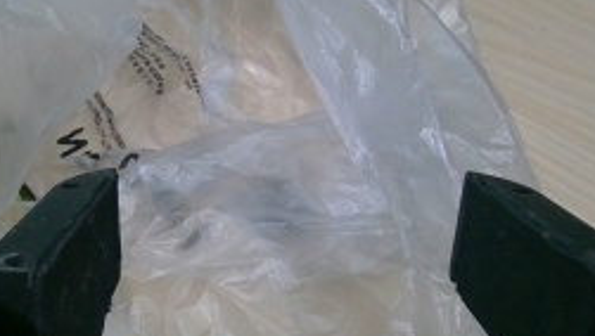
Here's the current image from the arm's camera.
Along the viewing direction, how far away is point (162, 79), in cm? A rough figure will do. Close to 26 cm.
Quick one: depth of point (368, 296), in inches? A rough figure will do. Its depth is about 8 in.
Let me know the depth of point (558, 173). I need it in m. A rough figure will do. Looks like 0.25 m.
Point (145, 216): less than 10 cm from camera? no
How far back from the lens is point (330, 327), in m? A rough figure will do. It's about 0.19 m away.
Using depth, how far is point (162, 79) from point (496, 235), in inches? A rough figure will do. It comes to 8 in.
